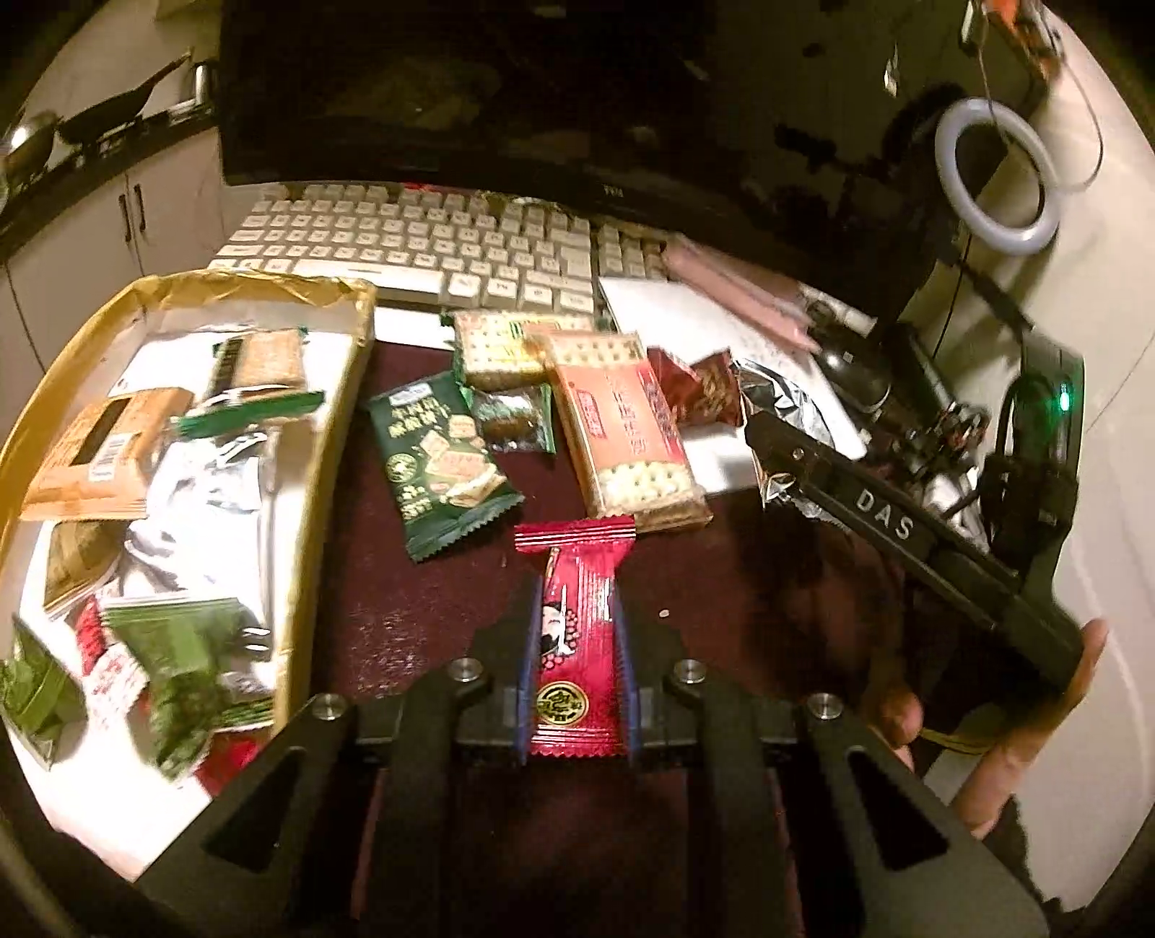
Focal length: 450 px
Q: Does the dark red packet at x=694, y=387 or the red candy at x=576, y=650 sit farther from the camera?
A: Probably the dark red packet.
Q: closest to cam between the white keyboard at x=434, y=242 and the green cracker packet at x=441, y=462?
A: The green cracker packet.
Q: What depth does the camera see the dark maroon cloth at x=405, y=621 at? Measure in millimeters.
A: I'd estimate 152 mm.
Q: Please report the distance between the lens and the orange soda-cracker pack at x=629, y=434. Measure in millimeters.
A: 207 mm.
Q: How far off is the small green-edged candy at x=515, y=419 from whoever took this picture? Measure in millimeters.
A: Roughly 205 mm.
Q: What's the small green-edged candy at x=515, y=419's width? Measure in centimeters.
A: Something like 3.5 cm.
